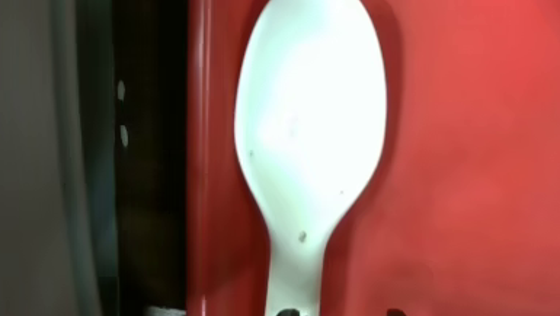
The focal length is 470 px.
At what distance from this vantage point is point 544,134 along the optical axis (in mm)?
97

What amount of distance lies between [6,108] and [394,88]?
7.5cm

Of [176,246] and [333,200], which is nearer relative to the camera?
[333,200]

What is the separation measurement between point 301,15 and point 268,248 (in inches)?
2.26

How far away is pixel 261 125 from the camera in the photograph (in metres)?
0.106

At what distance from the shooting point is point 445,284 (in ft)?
0.358

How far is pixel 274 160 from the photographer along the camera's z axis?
10.7cm

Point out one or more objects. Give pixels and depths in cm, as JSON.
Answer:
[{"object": "red tray", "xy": [536, 195], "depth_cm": 9.9}, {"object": "white spoon", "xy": [313, 93], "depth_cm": 10.3}]

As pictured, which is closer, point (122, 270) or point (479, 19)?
point (479, 19)

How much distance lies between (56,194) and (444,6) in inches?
3.45

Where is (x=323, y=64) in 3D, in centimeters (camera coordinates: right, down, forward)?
(1.0, -2.0, 10.1)

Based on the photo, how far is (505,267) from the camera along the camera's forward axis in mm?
104

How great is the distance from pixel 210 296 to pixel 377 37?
2.84 inches

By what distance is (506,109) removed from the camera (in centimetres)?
9.9

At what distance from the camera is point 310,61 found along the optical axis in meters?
0.102

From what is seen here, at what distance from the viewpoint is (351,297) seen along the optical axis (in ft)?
0.387

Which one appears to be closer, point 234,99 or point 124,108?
point 234,99

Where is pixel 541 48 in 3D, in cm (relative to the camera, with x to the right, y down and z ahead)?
(5.6, -2.3, 9.4)
